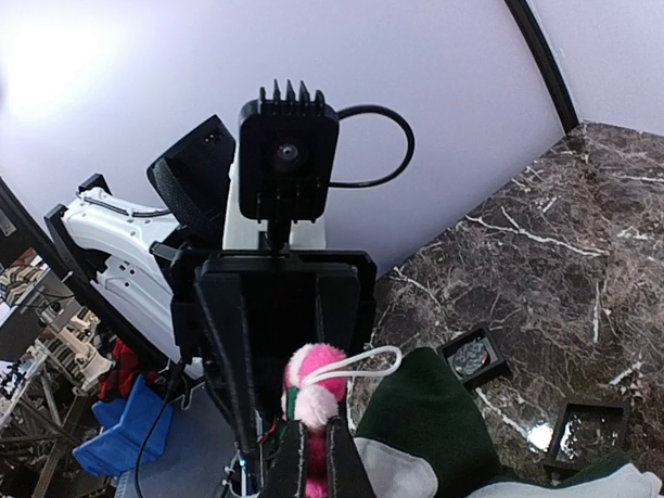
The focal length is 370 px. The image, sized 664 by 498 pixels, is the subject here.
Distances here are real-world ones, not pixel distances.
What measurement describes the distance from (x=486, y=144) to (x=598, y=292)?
387mm

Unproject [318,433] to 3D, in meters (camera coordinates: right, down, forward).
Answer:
(-0.003, 0.047, 0.087)

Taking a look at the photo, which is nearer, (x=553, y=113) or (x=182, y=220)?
(x=182, y=220)

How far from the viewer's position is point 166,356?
716 mm

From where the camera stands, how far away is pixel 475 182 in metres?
0.673

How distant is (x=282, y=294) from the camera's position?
17.4 centimetres

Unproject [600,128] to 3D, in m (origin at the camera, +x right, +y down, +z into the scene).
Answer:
(0.523, -0.230, 0.566)

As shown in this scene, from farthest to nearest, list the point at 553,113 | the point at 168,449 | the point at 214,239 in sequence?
the point at 553,113
the point at 168,449
the point at 214,239

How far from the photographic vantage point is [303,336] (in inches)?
7.27

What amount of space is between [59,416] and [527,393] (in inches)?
148.53

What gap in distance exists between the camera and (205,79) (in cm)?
53.6

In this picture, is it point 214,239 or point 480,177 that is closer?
point 214,239

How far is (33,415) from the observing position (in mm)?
2295

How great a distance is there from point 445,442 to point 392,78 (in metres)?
0.581

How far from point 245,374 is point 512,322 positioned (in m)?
0.383

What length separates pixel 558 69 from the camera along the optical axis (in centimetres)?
60.5

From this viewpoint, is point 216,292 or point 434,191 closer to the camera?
point 216,292

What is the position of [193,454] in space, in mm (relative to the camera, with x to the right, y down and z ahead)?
(-239, 361, 553)

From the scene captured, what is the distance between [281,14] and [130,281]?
1.532 ft

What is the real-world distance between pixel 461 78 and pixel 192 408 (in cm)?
82.6

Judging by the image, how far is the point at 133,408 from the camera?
1.959ft

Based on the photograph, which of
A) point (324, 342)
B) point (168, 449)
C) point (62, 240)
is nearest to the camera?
point (324, 342)

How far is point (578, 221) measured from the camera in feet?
1.489
